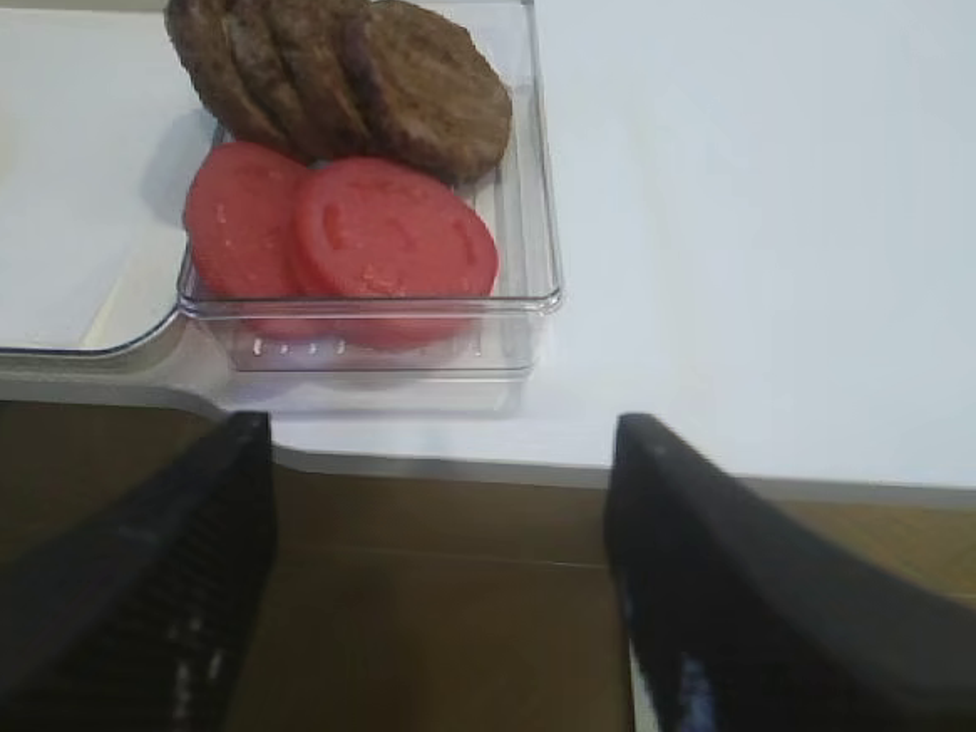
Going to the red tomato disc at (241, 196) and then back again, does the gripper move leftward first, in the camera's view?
yes

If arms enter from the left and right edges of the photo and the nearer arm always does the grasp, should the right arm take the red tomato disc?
no

